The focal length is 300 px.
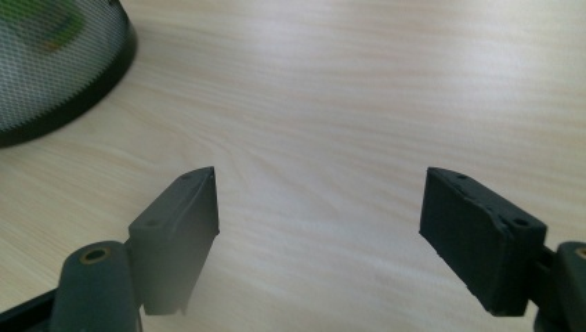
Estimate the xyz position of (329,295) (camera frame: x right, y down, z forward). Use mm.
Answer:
(19, 65, 150)

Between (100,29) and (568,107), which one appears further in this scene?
(100,29)

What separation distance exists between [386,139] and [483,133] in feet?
0.19

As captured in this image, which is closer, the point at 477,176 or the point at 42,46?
the point at 477,176

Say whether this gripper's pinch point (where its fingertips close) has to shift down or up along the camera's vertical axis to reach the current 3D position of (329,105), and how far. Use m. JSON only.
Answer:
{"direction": "up", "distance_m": 0.049}

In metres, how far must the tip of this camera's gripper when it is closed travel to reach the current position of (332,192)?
0.07

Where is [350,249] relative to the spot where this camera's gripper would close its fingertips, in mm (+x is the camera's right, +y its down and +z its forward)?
(22, 38, 48)

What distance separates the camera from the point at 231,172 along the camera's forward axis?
19.7 centimetres

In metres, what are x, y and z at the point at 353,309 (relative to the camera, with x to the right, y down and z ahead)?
(0.029, 0.070, 0.145)

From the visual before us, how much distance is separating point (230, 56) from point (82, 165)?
14.5cm

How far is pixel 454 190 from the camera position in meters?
0.08

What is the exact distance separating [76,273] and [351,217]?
0.14m

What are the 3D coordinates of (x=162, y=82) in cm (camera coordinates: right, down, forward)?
(-11.1, -7.1, 25.6)

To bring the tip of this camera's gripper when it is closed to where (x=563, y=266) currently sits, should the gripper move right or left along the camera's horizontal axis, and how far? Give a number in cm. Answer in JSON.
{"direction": "right", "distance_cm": 4.5}

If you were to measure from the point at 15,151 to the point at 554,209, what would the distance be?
367 mm

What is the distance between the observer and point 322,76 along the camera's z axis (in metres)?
0.23

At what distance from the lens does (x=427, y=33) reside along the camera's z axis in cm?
24.3

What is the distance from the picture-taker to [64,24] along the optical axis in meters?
0.21

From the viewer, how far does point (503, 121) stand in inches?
7.45

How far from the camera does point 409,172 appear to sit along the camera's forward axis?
7.07 inches

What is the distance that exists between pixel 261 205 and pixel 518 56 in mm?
214

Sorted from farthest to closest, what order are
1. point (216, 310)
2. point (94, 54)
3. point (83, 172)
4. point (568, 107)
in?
point (94, 54)
point (83, 172)
point (568, 107)
point (216, 310)

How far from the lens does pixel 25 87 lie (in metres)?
0.21

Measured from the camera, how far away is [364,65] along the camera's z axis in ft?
0.76

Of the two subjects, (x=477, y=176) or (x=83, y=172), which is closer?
(x=477, y=176)

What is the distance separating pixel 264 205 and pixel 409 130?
10.5 centimetres

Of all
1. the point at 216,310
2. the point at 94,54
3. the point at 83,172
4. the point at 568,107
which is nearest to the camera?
the point at 216,310
